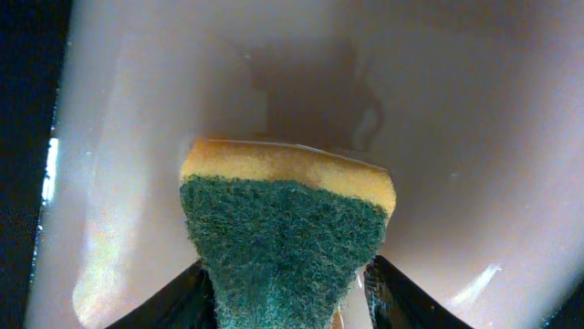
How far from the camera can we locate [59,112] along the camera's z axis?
0.09 meters

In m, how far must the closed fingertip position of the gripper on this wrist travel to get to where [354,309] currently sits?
0.03

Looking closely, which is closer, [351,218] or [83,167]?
[351,218]

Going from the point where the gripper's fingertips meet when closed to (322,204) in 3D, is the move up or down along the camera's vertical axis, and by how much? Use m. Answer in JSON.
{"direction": "up", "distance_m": 0.025}

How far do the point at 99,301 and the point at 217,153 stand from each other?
88mm

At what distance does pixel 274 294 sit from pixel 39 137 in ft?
0.27

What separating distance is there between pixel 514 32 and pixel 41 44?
126 mm

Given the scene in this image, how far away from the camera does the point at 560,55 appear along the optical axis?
8.1cm

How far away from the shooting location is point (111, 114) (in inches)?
3.43

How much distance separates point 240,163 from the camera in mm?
64

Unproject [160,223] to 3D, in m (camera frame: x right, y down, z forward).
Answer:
(-0.045, 0.019, 0.098)

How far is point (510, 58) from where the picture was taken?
81 millimetres

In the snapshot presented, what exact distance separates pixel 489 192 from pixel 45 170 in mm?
139

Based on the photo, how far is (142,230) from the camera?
9.9 cm

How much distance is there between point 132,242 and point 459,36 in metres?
0.12

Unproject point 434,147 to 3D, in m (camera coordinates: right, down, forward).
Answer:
(0.043, -0.005, 0.089)

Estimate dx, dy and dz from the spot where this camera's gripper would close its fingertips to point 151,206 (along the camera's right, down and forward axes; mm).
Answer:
(-45, -20, 1)

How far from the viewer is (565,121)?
0.284 feet

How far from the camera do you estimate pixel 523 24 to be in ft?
0.26

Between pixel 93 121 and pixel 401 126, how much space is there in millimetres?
92

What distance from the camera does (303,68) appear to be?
8.3 cm

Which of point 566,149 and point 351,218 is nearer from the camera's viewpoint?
point 351,218

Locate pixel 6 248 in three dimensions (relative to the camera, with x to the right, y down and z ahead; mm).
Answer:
(-92, 26, 94)

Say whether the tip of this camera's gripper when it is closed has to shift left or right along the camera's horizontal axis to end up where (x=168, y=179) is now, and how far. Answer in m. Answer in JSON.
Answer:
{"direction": "left", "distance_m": 0.039}
